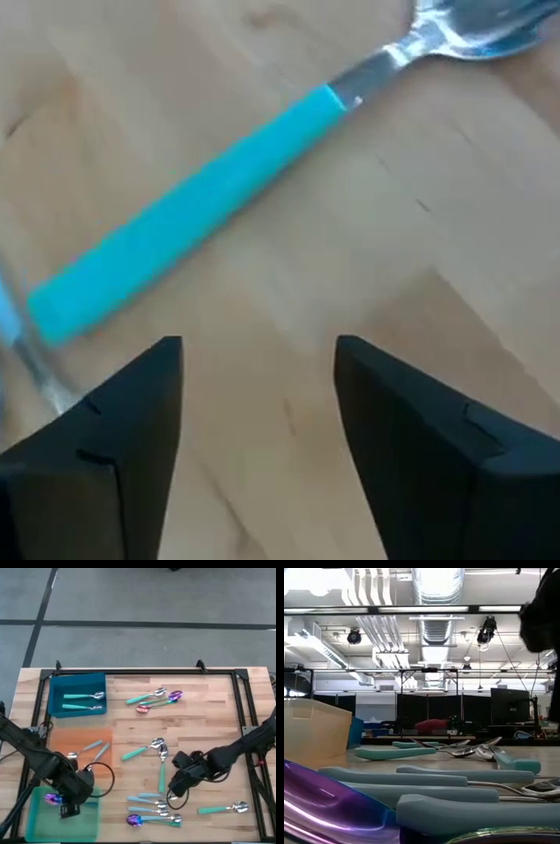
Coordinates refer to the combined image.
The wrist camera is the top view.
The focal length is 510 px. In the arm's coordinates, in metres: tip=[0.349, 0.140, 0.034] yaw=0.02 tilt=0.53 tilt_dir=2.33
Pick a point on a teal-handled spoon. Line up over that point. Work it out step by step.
Teal-handled spoon: at (193, 202)
Where the gripper would land: (309, 348)
Error right in the picture ~ -0.031 m
Error up in the picture ~ 0.042 m
Picture right, in the arm's axes = (cos(yaw), sin(yaw)) = (cos(0.02), sin(0.02)) = (1.000, 0.020)
Picture up, in the arm's axes = (-sin(yaw), cos(yaw)) = (-0.020, 1.000)
Move = error right * picture right + error up * picture up = -0.031 * (1.000, 0.020) + 0.042 * (-0.020, 1.000) = (-0.032, 0.041) m
Goal = tip + move = (0.349, 0.140) + (-0.032, 0.041) = (0.317, 0.181) m
Length of the move = sqrt((-0.032)**2 + 0.041**2) = 0.052 m
Lined up before the move (within 0.02 m)? 0.052 >= 0.02, so no
